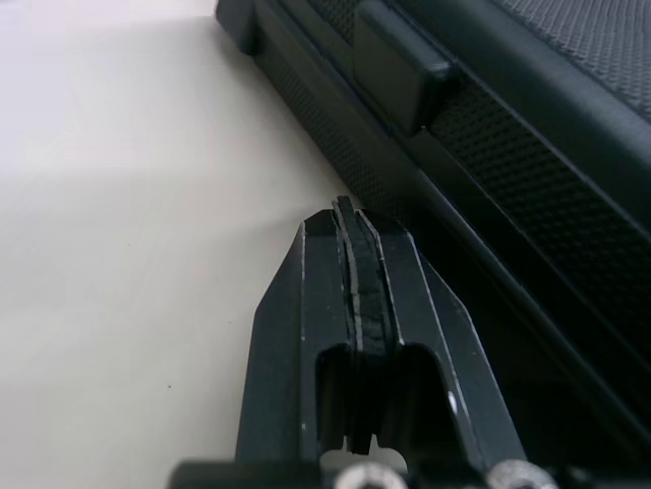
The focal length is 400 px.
camera proximity the spot at pixel (x=305, y=194) vs the spot at pixel (x=456, y=192) - The spot at pixel (x=456, y=192).
the spot at pixel (x=456, y=192) to the spot at pixel (x=305, y=194) straight line - 5 centimeters.
the spot at pixel (x=413, y=199) range from camera - 9 centimeters.
the spot at pixel (x=578, y=122) range from camera - 6 centimeters.
camera distance difference the spot at pixel (x=259, y=169) vs the spot at pixel (x=351, y=93) - 2 centimeters.
the spot at pixel (x=349, y=433) z-depth - 6 centimeters.
d(the spot at pixel (x=578, y=122), the spot at pixel (x=413, y=199)) - 3 centimeters.
